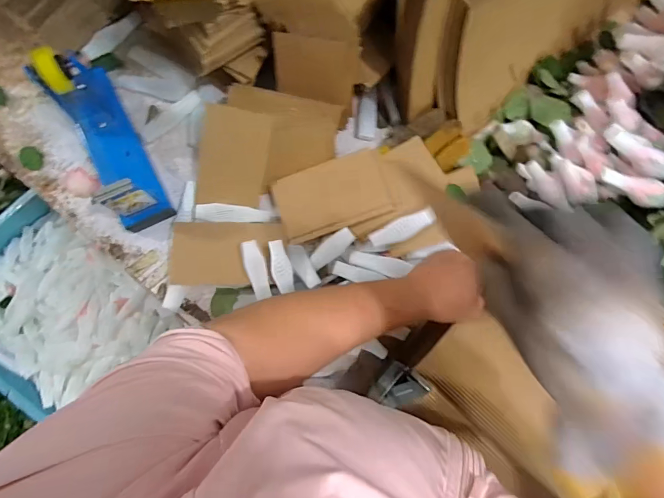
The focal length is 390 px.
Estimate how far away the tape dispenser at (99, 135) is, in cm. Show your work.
Edge pixels: (49, 47), (149, 226)
Real size: about 24.2 cm
Size in pixels = sqrt((149 - 49)^2 + (226 - 47)^2) = 205 px
Depth = focal length * real size / size in pixels = 390 * 24.2 / 205 = 46.0 cm
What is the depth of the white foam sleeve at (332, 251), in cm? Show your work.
Edge pixels: (310, 262), (353, 233)
Real size: about 6.9 cm
Size in pixels = sqrt((353 - 310)^2 + (262 - 233)^2) = 52 px
Depth = focal length * real size / size in pixels = 390 * 6.9 / 52 = 51.8 cm
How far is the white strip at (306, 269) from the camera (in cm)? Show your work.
Edge pixels: (291, 245), (313, 288)
Real size: about 6.2 cm
Size in pixels = sqrt((313 - 291)^2 + (288 - 245)^2) = 48 px
Depth = focal length * real size / size in pixels = 390 * 6.2 / 48 = 50.4 cm
